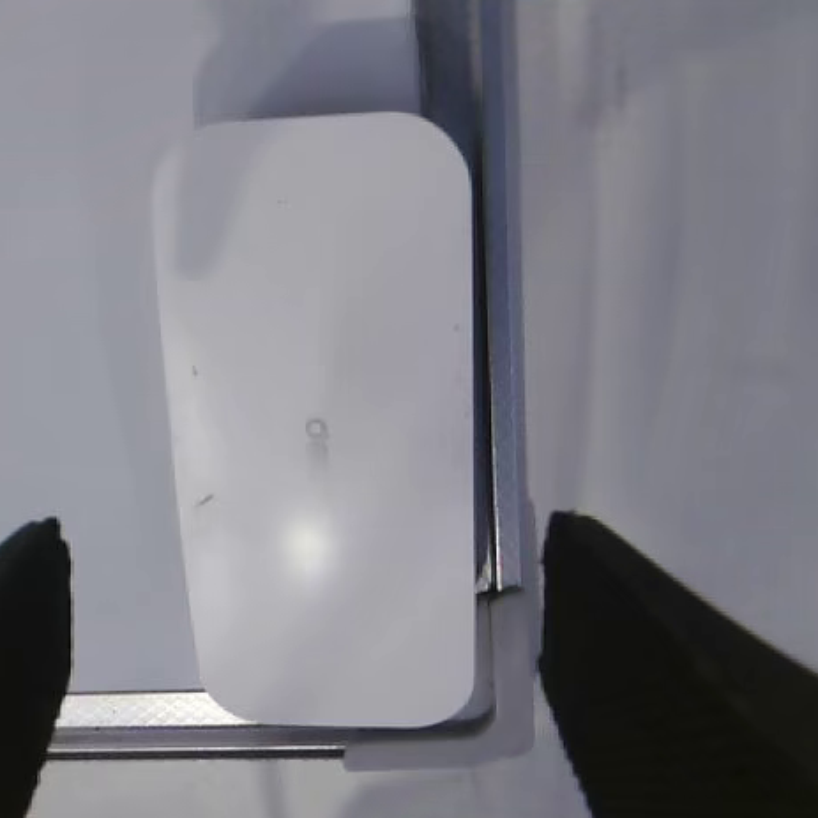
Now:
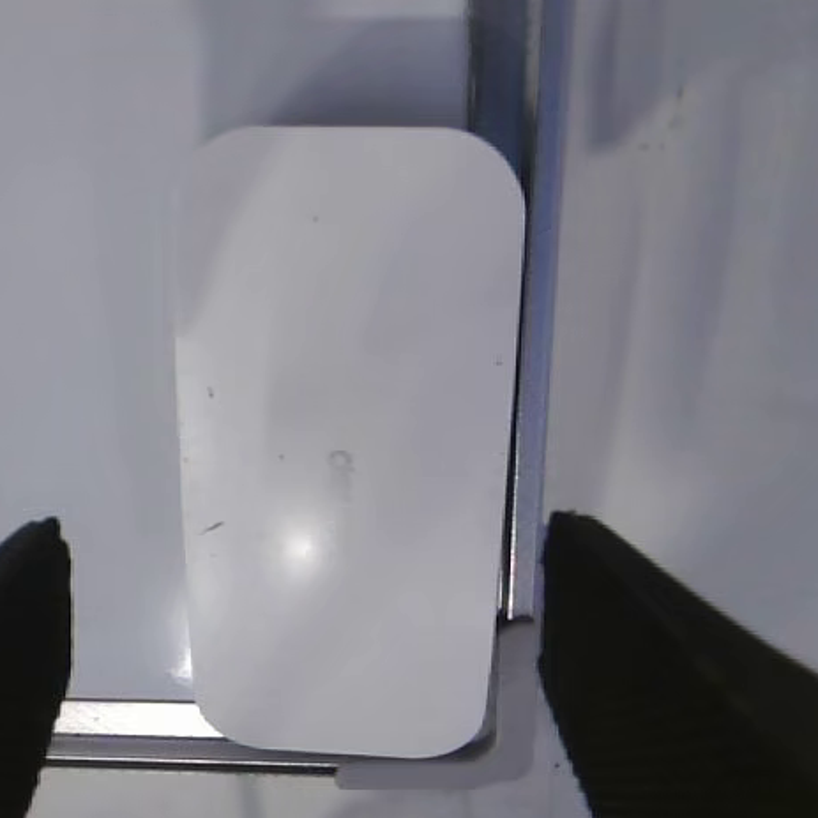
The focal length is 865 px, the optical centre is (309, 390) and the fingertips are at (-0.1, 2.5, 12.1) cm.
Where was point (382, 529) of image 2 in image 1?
[363, 499]
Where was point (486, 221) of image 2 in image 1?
[437, 198]
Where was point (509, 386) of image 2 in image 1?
[469, 349]
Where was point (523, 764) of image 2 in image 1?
[525, 738]
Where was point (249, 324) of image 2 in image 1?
[227, 304]
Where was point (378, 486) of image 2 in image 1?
[356, 457]
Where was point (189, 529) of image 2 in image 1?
[183, 506]
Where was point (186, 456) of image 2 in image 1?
[176, 435]
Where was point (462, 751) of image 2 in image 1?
[461, 725]
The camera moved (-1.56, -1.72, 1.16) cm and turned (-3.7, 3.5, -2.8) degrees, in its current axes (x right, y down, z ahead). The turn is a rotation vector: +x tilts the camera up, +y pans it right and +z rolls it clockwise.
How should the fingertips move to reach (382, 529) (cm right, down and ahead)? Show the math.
Match in image 1: (363, 499)
Lens distortion: small
Without the rotation = (363, 499) rotated by (3.7, -3.5, 2.8) degrees = (306, 444)
Shift in y = 444 - 529 = -85 px
Pixels from centre = 444 - 390 = 54 px
Depth = (focal length × move down - pixels from centre × move ahead) / shift = (865 × (-1.72) - 54 × 1.16) / (-85) = (-1487.8 - 62.64) / (-85) = -1550.44 / (-85) = 18.2 cm
Right of the camera = (x - centre x) × depth / focal length = (382 - 309) × 18.2 / 865 = 1.5 cm
Down from the camera = (y - centre y) × depth / focal length = (529 - 390) × 18.2 / 865 = 2.9 cm
Offset = (right, down, depth) - fingertips = (1.5, 2.9, 18.2) - (-0.1, 2.5, 12.1) = (1.6, 0.4, 6.1) cm
Would the fingertips close on that exact spot? no
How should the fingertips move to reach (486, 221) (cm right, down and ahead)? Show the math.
Match in image 1: (437, 198)
Lens distortion: small
Without the rotation = (437, 198) rotated by (3.7, -3.5, 2.8) degrees = (396, 145)
Shift in x = 396 - 486 = -90 px
Pixels from centre = 396 - 309 = 87 px
Depth = (focal length × move right - pixels from centre × move ahead) / shift = (865 × (-1.56) - 87 × 1.16) / (-90) = (-1349.4 - 100.92) / (-90) = -1450.32 / (-90) = 16.1 cm
Right of the camera = (x - centre x) × depth / focal length = (486 - 309) × 16.1 / 865 = 3.3 cm
Down from the camera = (y - centre y) × depth / focal length = (221 - 390) × 16.1 / 865 = -3.1 cm
Offset = (right, down, depth) - fingertips = (3.3, -3.1, 16.1) - (-0.1, 2.5, 12.1) = (3.4, -5.6, 4.0) cm
Would the fingertips close on that exact spot? no
